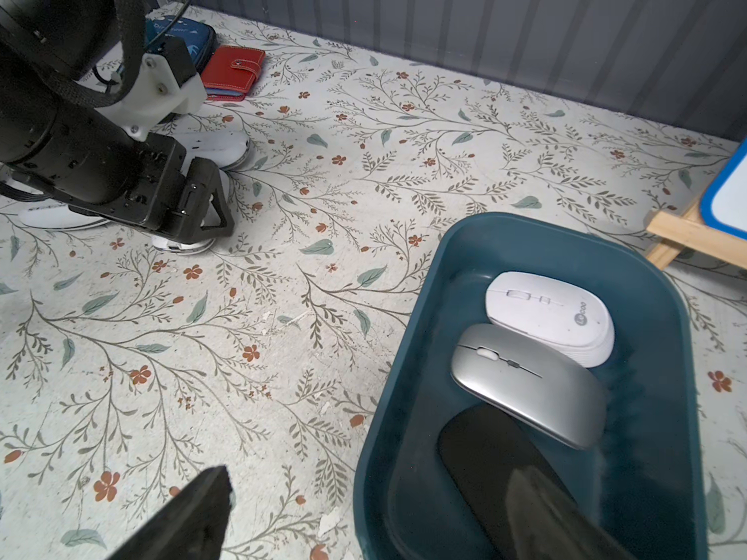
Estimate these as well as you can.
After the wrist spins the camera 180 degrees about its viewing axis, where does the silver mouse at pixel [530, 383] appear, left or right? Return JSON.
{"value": "left"}
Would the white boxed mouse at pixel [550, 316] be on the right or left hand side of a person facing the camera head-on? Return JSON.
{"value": "left"}
